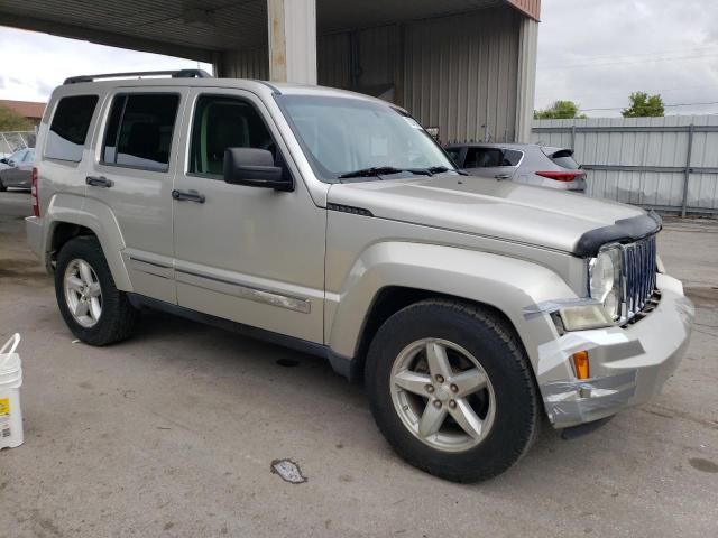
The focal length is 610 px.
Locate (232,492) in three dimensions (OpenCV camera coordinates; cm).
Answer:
(-60, 106, 289)

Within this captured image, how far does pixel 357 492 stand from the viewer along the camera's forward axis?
2.92 m

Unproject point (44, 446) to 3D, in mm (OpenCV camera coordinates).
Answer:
(-1713, 968, 3312)

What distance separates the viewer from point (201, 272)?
392 cm

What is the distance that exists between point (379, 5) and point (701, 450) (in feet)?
41.5

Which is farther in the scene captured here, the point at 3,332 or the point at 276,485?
the point at 3,332

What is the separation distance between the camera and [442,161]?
431 centimetres

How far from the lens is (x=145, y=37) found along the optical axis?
1697 cm

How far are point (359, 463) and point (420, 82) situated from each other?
1385 centimetres

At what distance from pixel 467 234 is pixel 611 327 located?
750 millimetres

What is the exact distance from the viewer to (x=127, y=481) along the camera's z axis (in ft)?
9.73

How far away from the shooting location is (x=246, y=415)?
3732mm

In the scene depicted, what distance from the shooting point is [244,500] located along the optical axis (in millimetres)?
2832

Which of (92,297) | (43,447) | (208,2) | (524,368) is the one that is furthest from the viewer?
(208,2)

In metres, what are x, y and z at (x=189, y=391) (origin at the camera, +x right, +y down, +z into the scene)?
(-1.14, 0.82, 4.07)

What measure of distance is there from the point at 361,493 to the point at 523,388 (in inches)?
36.6

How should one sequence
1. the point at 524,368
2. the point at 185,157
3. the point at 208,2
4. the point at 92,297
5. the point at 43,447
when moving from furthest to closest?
the point at 208,2 > the point at 92,297 > the point at 185,157 > the point at 43,447 > the point at 524,368

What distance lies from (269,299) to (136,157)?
165cm

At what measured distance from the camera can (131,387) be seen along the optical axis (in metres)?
4.12

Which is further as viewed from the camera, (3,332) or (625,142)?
(625,142)

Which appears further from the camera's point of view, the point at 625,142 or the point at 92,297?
the point at 625,142

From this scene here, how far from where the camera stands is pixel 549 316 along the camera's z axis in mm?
2557

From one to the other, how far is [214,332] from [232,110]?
7.28ft
